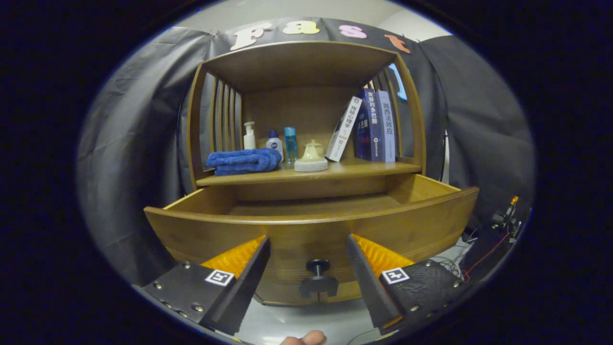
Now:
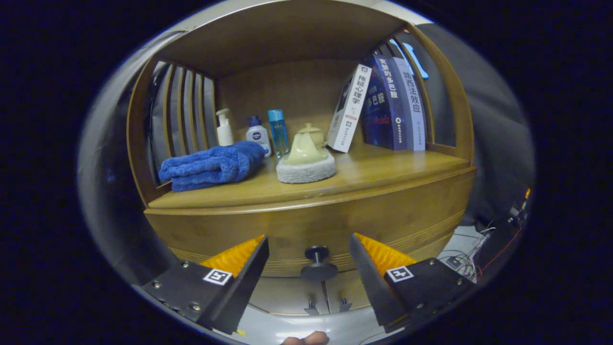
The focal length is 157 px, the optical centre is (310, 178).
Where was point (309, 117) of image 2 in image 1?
[314, 134]
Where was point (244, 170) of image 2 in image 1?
[273, 164]
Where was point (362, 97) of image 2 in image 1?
[352, 122]
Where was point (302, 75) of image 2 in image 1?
[312, 100]
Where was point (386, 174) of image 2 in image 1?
[354, 170]
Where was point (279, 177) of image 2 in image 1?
[296, 168]
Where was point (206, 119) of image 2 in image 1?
[235, 127]
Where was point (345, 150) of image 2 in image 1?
[337, 160]
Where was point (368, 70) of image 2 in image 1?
[359, 101]
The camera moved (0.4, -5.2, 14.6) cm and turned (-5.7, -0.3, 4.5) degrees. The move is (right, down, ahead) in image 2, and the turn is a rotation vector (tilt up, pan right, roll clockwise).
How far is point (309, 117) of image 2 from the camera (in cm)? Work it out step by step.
Same point in image 1: (314, 134)
Lens distortion: too large to triangulate
Estimated depth ≈ 45.6 cm
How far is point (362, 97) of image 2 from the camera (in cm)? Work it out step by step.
Same point in image 1: (352, 122)
Lens distortion: too large to triangulate
Estimated depth ≈ 27.8 cm
